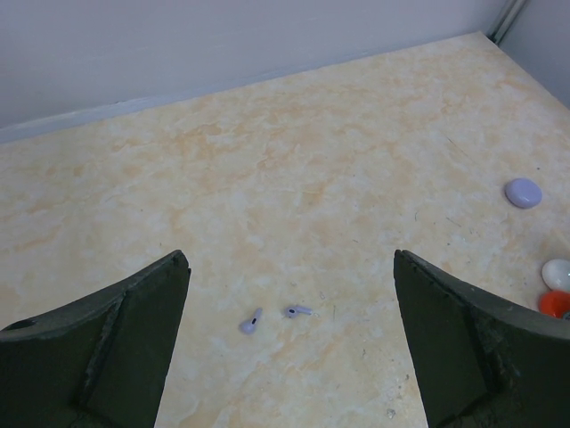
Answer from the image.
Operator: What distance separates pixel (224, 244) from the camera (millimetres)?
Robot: It's about 455 mm away.
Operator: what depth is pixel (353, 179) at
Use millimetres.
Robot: Looks like 526 mm.
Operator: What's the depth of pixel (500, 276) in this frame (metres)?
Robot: Looks like 0.463 m.
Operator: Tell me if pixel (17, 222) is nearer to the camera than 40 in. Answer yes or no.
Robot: yes
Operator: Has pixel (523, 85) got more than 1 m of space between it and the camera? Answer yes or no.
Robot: no
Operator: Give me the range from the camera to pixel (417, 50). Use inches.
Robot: The camera is 27.8 in from pixel (417, 50).
